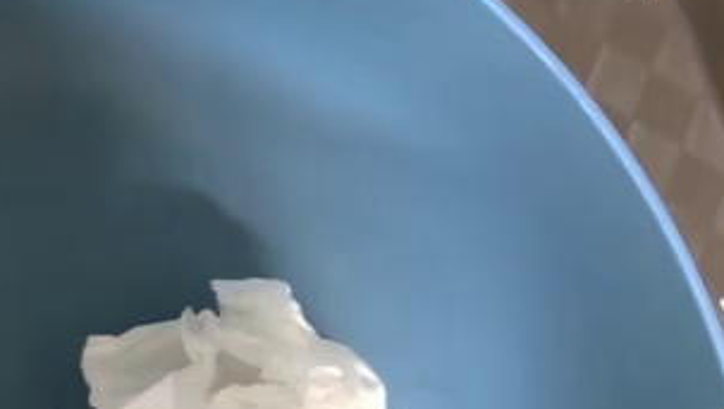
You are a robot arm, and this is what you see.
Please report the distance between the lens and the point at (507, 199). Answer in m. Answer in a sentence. From the viewpoint of this photo, the point at (507, 199) is 0.121m away.
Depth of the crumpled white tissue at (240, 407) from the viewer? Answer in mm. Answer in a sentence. The z-distance from the camera to the crumpled white tissue at (240, 407) is 98mm.
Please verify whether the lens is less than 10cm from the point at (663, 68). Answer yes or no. No.
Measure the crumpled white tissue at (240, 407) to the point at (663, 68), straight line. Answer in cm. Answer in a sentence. A straight line from the crumpled white tissue at (240, 407) to the point at (663, 68) would be 12.4cm long.
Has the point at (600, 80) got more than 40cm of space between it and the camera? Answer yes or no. No.
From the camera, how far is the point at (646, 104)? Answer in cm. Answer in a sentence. The distance between the lens and the point at (646, 104) is 17.4cm.
